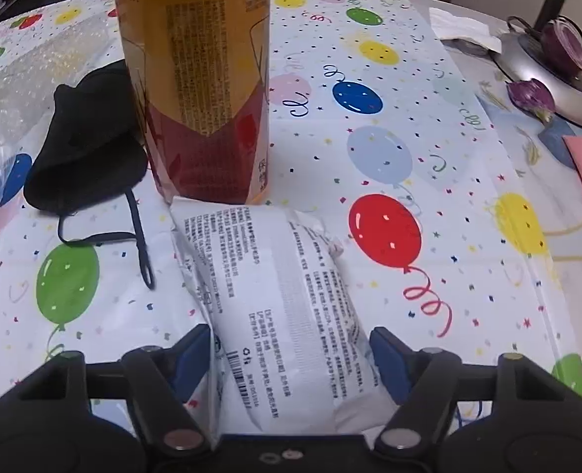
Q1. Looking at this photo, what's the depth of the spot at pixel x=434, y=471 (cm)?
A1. 5.1 centimeters.

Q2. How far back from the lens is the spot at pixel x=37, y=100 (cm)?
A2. 26.5 centimeters.

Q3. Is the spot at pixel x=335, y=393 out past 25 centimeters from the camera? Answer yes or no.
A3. No.

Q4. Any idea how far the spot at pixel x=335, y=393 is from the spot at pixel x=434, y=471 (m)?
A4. 0.078 meters.

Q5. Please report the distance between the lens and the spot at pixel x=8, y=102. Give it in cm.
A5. 26.6 centimeters.

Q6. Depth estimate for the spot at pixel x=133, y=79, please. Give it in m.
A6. 0.138 meters.

